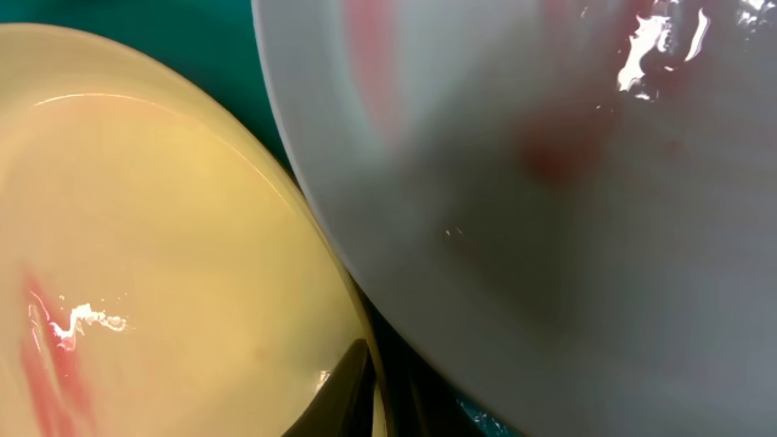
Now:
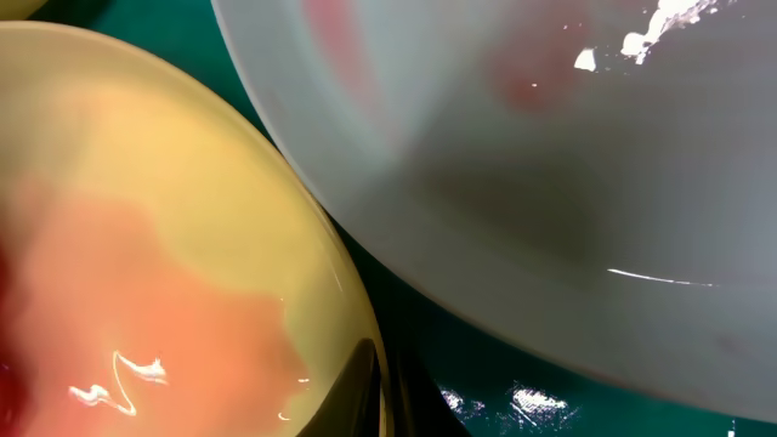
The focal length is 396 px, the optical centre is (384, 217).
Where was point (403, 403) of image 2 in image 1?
on the gripper
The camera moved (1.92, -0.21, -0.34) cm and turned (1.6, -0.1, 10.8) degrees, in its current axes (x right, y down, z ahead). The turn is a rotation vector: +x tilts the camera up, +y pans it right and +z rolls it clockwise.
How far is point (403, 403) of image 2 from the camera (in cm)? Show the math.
Same point in image 1: it moves with the camera, so can't triangulate
Depth ≈ 6.5 cm
